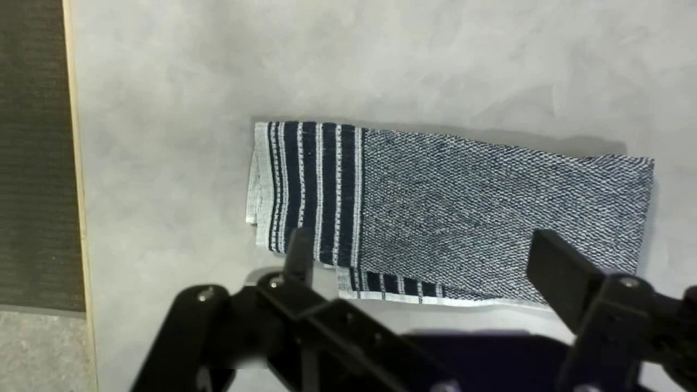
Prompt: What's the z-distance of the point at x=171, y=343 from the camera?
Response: 8.8cm.

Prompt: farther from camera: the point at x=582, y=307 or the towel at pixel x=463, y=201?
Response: The towel at pixel x=463, y=201 is more distant.

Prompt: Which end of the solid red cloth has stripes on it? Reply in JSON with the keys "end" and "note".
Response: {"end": "left", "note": "The cloth is not solid red; it is dark blue and white."}

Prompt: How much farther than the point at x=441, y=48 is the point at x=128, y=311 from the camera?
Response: Around 9.4cm deeper.

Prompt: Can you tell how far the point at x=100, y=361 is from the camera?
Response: It's roughly 50.6cm from the lens.

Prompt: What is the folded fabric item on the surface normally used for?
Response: It looks like a towel, which is normally used for drying or wiping things.

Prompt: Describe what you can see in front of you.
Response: A folded dark blue and white cloth with a striped band at one end lies on a pale grey surface. My black gripper fingers reach in from the bottom of the view. A dark, finely ribbed area and a patch of speckled floor show along the left side.

